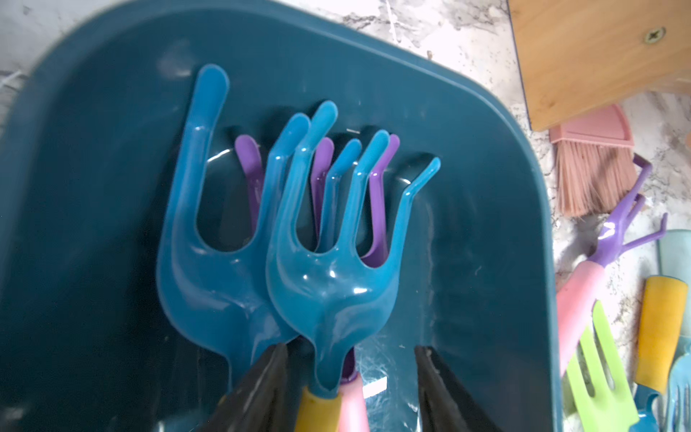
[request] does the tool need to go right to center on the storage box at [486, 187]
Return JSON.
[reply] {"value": true}
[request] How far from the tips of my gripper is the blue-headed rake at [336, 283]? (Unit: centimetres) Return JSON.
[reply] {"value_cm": 2.7}
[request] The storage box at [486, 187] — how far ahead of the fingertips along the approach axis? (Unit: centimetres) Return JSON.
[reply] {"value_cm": 5.1}
